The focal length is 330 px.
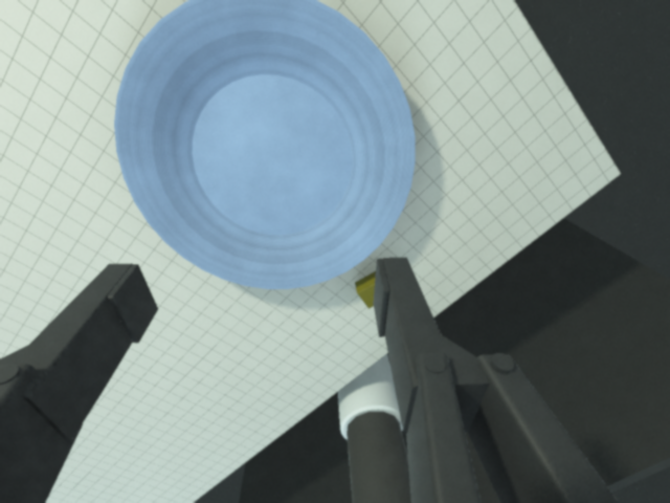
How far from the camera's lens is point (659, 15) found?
3.285ft

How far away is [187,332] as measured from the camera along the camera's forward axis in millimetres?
380

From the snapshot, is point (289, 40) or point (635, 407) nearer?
point (289, 40)

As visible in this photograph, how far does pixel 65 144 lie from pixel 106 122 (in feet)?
0.139

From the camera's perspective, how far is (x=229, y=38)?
9.26 inches

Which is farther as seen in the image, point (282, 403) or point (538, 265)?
point (538, 265)

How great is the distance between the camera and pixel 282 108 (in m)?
0.268

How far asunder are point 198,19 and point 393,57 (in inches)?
5.66

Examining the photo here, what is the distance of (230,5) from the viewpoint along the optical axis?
0.723 feet

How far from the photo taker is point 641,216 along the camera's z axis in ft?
4.381

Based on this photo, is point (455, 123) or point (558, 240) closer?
point (455, 123)

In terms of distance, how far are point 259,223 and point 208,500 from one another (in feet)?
8.606

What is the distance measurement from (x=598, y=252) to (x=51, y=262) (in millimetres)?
767

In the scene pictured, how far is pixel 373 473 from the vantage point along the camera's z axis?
0.370m

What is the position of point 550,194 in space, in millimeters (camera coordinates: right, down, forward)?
(213, -56, 323)

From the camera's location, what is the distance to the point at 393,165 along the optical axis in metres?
0.282

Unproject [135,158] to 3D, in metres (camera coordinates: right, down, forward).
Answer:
(-0.161, -0.075, 0.265)
